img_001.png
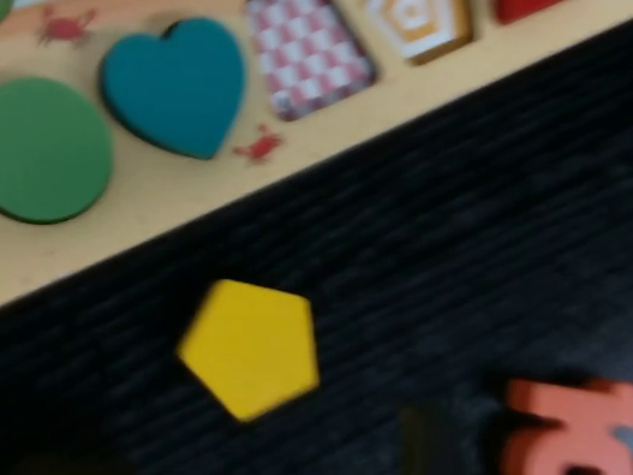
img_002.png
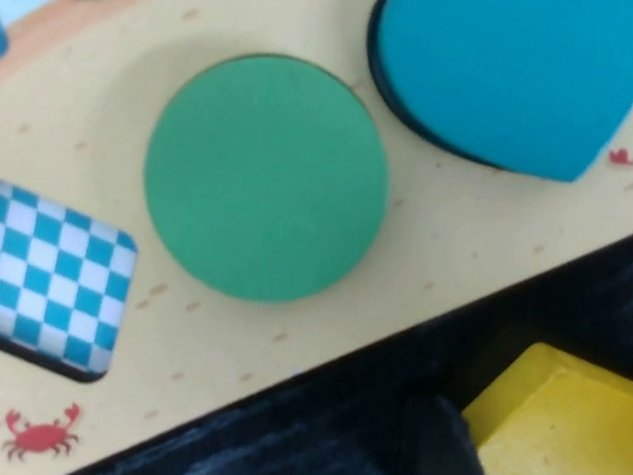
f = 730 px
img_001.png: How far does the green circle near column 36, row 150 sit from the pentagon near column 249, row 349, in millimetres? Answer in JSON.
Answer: {"result_mm": 70}
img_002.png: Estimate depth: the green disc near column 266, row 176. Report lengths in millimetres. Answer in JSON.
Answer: {"result_mm": 98}
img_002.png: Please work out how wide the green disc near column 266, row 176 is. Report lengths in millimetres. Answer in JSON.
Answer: {"result_mm": 33}
